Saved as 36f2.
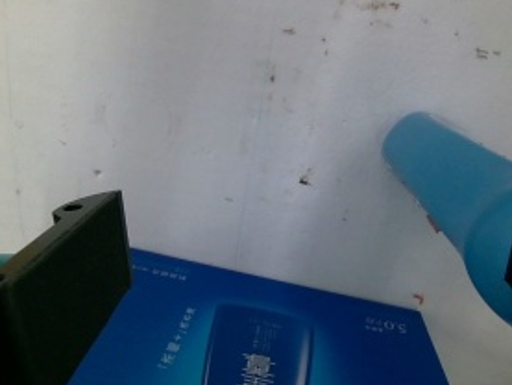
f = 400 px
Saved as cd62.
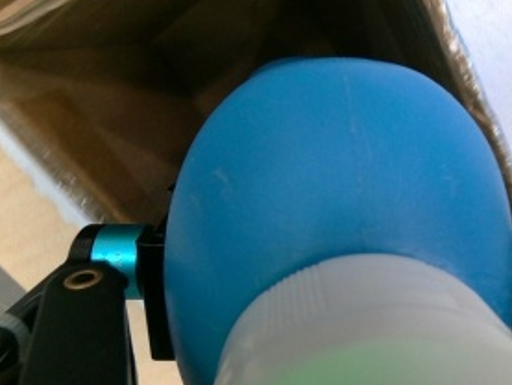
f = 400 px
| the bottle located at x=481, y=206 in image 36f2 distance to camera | 5.3 inches. |
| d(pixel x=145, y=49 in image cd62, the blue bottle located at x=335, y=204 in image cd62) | 7.3 inches. |
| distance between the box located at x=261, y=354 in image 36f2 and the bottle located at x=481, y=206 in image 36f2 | 6.3 inches. |
